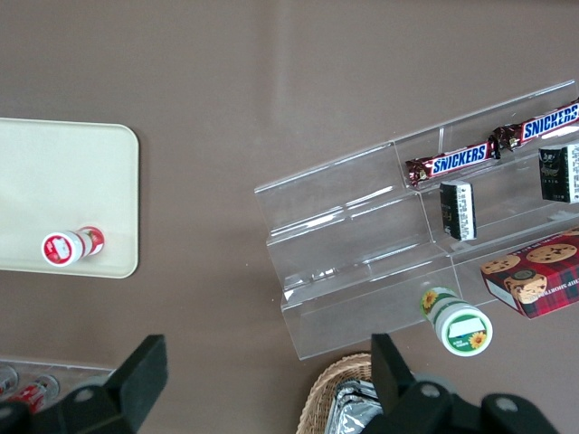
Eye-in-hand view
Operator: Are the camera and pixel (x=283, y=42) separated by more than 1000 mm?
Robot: No
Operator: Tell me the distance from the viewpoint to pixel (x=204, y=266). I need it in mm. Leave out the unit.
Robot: 614
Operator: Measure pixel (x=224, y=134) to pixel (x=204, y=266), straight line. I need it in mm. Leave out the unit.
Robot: 225
